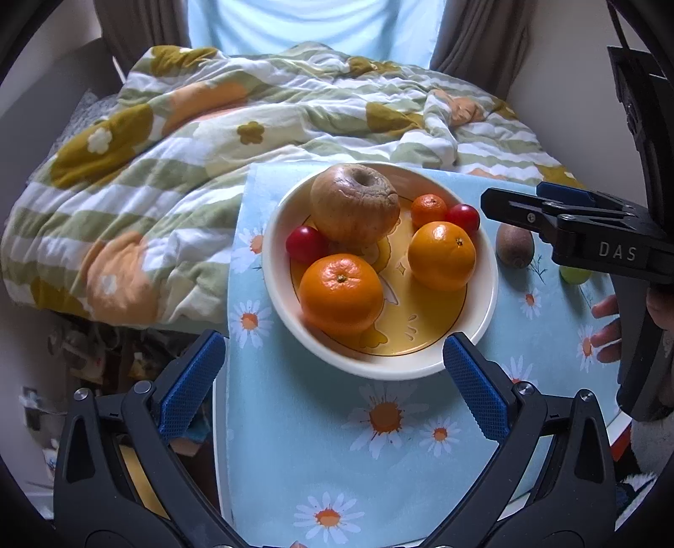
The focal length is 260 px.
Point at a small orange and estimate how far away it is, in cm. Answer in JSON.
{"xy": [340, 294], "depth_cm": 15.9}
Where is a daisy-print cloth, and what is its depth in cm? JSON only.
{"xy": [331, 457], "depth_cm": 14.9}
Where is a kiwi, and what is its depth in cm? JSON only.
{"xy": [513, 240], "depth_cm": 22.0}
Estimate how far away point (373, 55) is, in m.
1.067
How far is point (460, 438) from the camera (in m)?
0.157
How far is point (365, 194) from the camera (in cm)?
17.7
